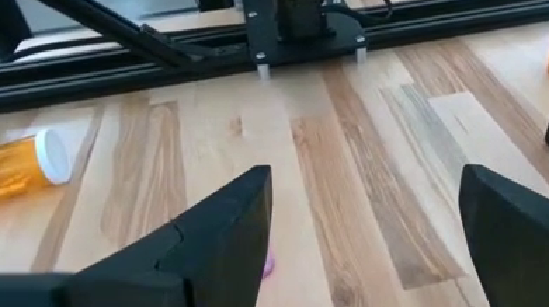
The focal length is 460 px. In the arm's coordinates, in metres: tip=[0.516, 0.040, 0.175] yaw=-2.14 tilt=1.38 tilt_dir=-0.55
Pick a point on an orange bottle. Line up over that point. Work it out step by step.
Orange bottle: at (21, 167)
Going straight down, the gripper lands: below the image
Offset right in the image ≈ -0.261 m
Offset up in the image ≈ 0.188 m
Image right, in the arm's axes = (cos(yaw), sin(yaw)) = (cos(-2.14), sin(-2.14)) = (-0.539, -0.842)
Image up, in the arm's axes = (-sin(yaw), cos(yaw)) = (0.842, -0.539)
Move = offset right · image right + offset up · image up = -0.261 · (-0.539, -0.842) + 0.188 · (0.842, -0.539) = (0.299, 0.118) m
New position = tip + move = (0.516, 0.040) + (0.299, 0.118) = (0.815, 0.158) m
Length of the move = √(0.299² + 0.118²) = 0.321 m
Lined up already (within 0.02 m)? 0.321 ≥ 0.02, so no
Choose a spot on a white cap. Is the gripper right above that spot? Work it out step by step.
White cap: at (54, 161)
Going straight down, the gripper lands: below the image
Offset right in the image ≈ -0.241 m
Offset up in the image ≈ 0.199 m
Image right, in the arm's axes = (cos(yaw), sin(yaw)) = (cos(-2.14), sin(-2.14)) = (-0.539, -0.842)
Image up, in the arm's axes = (-sin(yaw), cos(yaw)) = (0.842, -0.539)
Move = offset right · image right + offset up · image up = -0.241 · (-0.539, -0.842) + 0.199 · (0.842, -0.539) = (0.297, 0.096) m
New position = tip + move = (0.516, 0.040) + (0.297, 0.096) = (0.813, 0.136) m
Length of the move = √(0.297² + 0.096²) = 0.312 m
Lined up (within 0.02 m)? 0.312 ≥ 0.02, so no
